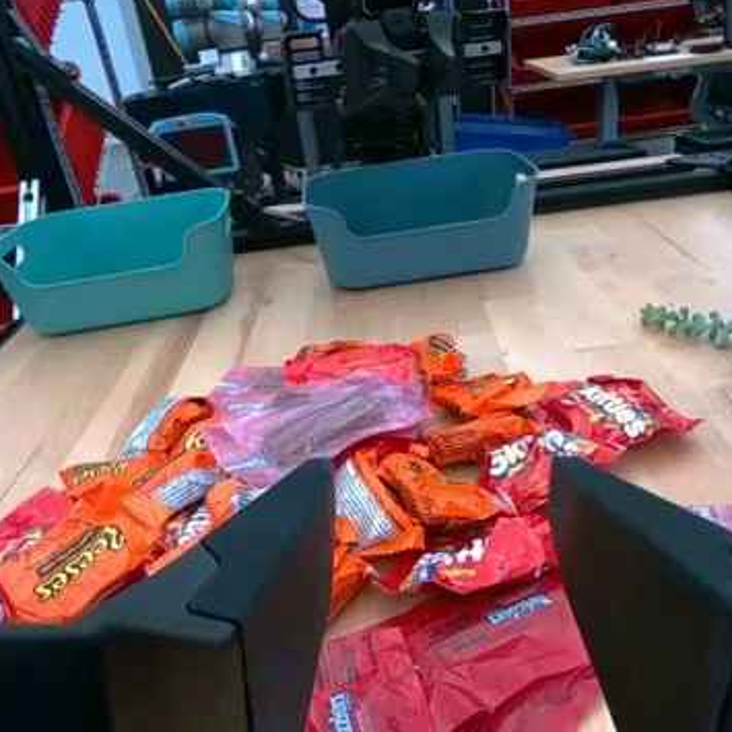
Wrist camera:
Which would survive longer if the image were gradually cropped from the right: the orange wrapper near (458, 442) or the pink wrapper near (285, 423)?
the pink wrapper
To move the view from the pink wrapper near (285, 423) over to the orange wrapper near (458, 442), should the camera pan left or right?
right
